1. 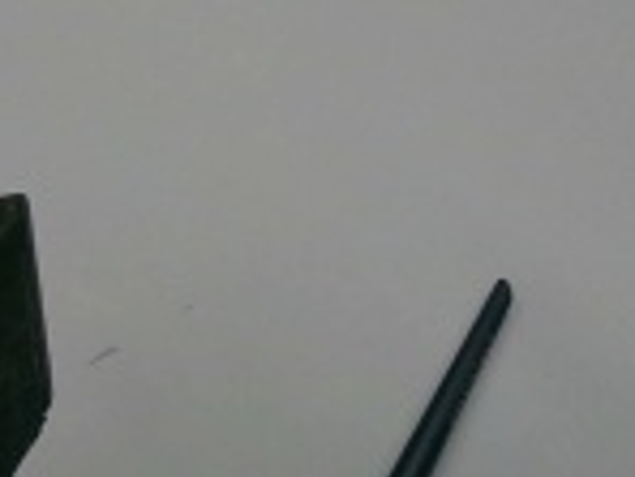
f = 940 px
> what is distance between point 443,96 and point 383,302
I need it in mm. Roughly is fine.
69
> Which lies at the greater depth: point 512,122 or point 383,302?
point 512,122
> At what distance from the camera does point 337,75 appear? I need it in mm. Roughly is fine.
248
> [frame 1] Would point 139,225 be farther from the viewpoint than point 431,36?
No
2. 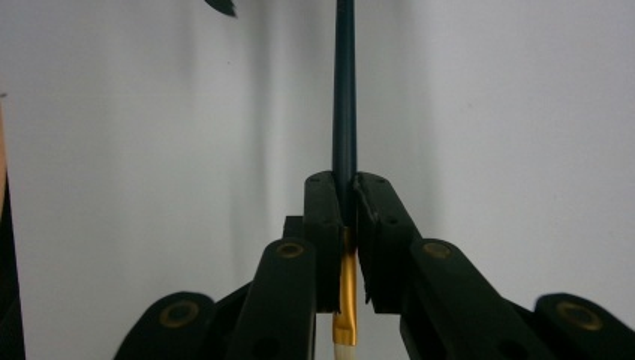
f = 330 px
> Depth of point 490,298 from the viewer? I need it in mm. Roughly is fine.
56
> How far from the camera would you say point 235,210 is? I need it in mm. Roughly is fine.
151
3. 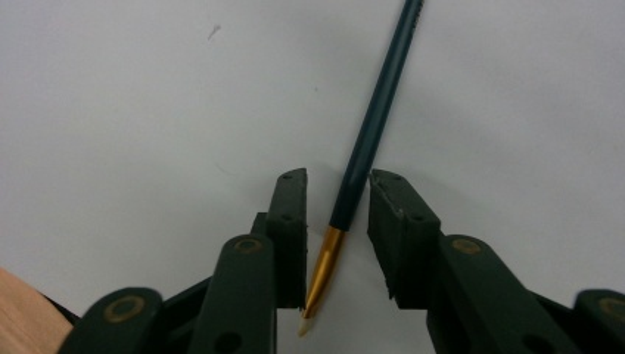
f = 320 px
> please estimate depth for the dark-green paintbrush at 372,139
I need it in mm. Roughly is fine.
114
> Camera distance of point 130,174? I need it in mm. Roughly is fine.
120
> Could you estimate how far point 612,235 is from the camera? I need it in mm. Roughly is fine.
119
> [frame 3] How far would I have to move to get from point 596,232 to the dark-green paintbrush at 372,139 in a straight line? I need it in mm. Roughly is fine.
92
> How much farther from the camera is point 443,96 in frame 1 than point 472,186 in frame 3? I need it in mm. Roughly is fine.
128
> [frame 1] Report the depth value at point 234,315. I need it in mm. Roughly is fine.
199
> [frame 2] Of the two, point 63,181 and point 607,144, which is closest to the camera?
point 63,181
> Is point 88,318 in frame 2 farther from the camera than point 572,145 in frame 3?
Yes
